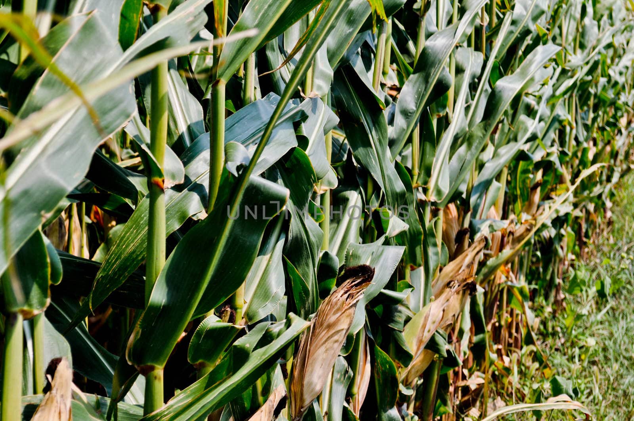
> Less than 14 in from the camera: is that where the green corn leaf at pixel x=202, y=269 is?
No
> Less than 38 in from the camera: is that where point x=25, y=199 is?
Yes
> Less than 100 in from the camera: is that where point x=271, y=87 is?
Yes
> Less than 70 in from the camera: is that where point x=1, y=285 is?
Yes
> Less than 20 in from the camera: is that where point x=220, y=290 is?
No
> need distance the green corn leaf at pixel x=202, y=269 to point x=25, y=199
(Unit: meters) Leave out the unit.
0.25
